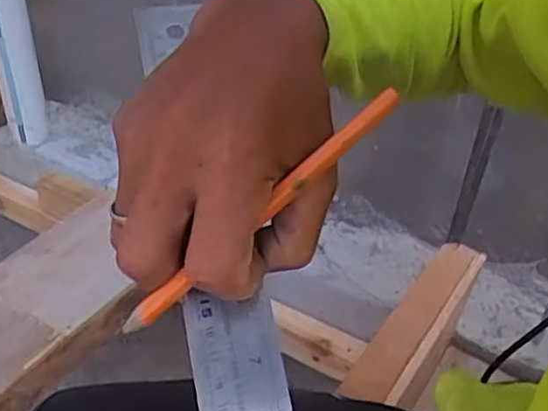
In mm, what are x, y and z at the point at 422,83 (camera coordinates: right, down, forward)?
(87, -71, 391)

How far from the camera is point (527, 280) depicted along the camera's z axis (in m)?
1.078

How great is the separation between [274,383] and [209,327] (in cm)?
3.4

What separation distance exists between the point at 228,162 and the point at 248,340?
8.0 centimetres

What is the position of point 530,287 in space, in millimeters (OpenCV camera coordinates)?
(410, 130, 1074)

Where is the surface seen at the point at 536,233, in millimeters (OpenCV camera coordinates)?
(392, 41, 1007)

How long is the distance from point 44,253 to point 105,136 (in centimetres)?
35.1

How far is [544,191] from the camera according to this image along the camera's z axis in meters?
0.996

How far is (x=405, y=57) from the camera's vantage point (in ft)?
1.213

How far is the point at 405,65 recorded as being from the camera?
0.374 meters

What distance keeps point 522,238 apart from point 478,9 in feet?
2.365

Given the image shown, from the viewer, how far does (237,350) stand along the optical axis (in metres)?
0.268

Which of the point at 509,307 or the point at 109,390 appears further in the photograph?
the point at 509,307

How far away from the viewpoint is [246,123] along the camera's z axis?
0.240 metres

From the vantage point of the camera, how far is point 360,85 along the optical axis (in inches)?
13.99

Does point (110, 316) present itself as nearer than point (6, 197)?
Yes

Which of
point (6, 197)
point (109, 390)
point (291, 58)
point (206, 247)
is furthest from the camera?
point (6, 197)

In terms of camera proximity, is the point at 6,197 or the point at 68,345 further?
the point at 6,197

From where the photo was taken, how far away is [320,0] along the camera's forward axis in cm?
30.0

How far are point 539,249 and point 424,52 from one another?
0.728m

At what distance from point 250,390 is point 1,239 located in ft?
5.032

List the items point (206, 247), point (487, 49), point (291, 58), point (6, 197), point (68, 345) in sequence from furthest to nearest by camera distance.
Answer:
1. point (6, 197)
2. point (68, 345)
3. point (487, 49)
4. point (291, 58)
5. point (206, 247)

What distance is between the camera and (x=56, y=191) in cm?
128.0
